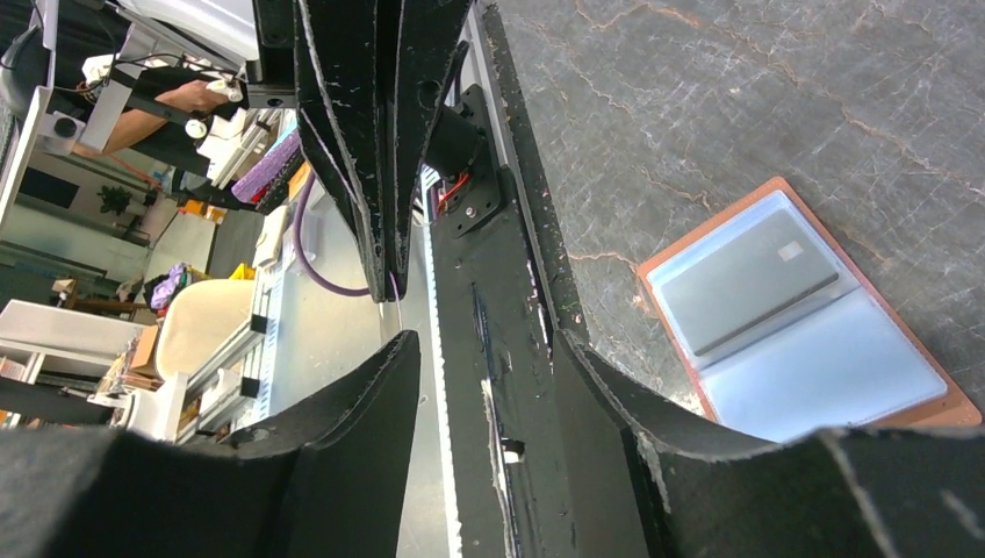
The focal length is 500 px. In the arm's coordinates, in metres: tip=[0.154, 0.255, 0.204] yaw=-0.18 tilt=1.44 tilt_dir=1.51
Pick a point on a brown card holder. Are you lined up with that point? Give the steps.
Brown card holder: at (946, 412)
Going straight down, the gripper lands at: (725, 439)
Error right in the picture ≈ 0.096 m
Error up in the picture ≈ -0.004 m
Picture right, in the arm's axes = (cos(yaw), sin(yaw)) = (cos(-0.18), sin(-0.18)) = (0.984, -0.179)
Picture up, in the arm's axes = (-sin(yaw), cos(yaw)) = (0.179, 0.984)
Move = error right × picture right + error up × picture up = 0.096 × (0.984, -0.179) + (-0.004) × (0.179, 0.984) = (0.094, -0.021) m
Goal = tip + move = (0.154, 0.255) + (0.094, -0.021) = (0.248, 0.234) m
Distance to move = √(0.094² + (-0.021)²) = 0.096 m
Lined up (within 0.02 m)? 0.096 ≥ 0.02, so no
